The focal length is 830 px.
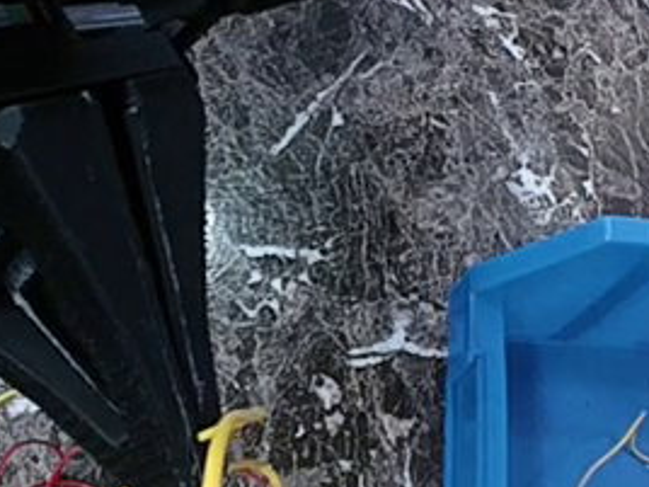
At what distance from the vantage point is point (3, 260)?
0.516ft

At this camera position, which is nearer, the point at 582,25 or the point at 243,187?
the point at 243,187

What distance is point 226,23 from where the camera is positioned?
1.465ft

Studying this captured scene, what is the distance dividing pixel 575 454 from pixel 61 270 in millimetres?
312

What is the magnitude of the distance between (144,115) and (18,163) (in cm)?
3.0

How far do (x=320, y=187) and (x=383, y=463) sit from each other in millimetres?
139

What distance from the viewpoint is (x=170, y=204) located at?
5.97 inches

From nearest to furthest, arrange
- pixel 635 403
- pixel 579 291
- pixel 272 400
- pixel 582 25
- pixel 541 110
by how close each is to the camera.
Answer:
pixel 579 291 < pixel 272 400 < pixel 635 403 < pixel 541 110 < pixel 582 25

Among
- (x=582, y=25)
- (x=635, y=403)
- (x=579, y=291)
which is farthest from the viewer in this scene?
(x=582, y=25)

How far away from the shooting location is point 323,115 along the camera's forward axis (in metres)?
0.43

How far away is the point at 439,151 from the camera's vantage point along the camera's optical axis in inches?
17.23

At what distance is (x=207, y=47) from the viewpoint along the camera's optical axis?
1.434 feet

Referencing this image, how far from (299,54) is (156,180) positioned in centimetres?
31.1

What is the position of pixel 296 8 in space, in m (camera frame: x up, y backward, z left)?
(0.133, -0.459, 0.014)

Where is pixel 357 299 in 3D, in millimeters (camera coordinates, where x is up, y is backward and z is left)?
(-26, -397, -16)

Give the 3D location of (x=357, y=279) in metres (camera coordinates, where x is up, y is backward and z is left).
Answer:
(-0.017, -0.400, -0.016)

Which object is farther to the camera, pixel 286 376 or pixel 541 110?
pixel 541 110

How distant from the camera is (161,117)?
152 mm

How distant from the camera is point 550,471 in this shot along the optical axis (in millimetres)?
376

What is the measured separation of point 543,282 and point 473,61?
7.04 inches

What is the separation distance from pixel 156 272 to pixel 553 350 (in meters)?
0.29

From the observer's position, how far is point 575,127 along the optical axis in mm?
462

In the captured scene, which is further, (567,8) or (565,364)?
(567,8)
